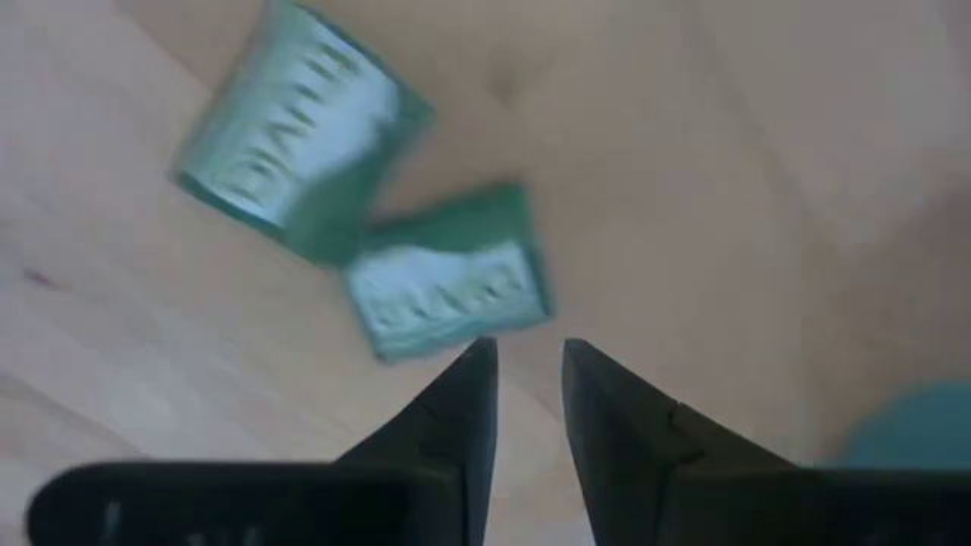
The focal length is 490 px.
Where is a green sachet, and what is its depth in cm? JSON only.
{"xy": [308, 128], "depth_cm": 11.0}
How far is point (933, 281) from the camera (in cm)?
15.1
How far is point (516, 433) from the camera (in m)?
0.158
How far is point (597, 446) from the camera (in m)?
0.076
